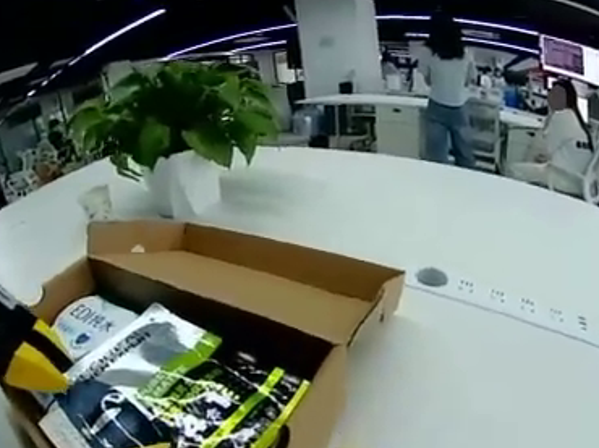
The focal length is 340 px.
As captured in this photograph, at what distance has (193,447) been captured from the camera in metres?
0.15

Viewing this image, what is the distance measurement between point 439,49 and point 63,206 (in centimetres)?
232.6

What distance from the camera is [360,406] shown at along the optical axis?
238mm

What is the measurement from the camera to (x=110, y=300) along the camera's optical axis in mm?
305

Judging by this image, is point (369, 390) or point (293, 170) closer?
point (369, 390)

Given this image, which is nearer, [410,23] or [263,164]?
[263,164]

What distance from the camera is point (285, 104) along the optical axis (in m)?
3.79

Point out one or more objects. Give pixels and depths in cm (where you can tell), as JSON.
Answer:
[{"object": "pouch", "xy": [195, 414], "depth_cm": 16.7}, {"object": "box", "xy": [251, 296]}, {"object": "plant", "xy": [172, 115], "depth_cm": 51.8}, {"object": "wipes pack", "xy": [93, 321], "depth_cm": 25.4}]

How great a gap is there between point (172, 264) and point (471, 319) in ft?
1.09

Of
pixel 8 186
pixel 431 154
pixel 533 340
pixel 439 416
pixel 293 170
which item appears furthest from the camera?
pixel 8 186

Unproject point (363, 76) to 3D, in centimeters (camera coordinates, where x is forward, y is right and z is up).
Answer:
(497.7, 104.8, 234.1)

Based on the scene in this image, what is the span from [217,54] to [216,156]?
6.11 m

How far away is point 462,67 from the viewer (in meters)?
2.00

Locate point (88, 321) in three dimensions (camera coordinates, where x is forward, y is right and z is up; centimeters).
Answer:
(25.5, -18.9, -8.2)

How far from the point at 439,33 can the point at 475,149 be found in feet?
3.20

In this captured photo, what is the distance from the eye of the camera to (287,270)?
0.37 m

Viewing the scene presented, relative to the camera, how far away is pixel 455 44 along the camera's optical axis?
195.3cm

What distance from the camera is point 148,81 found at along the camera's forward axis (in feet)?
1.51
